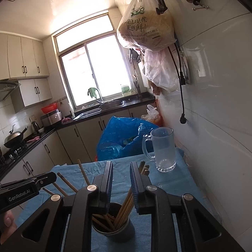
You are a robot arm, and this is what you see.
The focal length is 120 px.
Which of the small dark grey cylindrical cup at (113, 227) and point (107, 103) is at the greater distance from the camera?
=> point (107, 103)
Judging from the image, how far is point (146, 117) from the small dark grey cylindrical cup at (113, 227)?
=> about 3.7 ft
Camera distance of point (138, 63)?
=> about 5.1 ft
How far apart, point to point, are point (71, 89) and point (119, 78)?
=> about 3.0 ft
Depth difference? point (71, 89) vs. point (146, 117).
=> about 2.5 ft
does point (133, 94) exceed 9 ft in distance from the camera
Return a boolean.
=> false
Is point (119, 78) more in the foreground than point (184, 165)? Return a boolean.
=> false
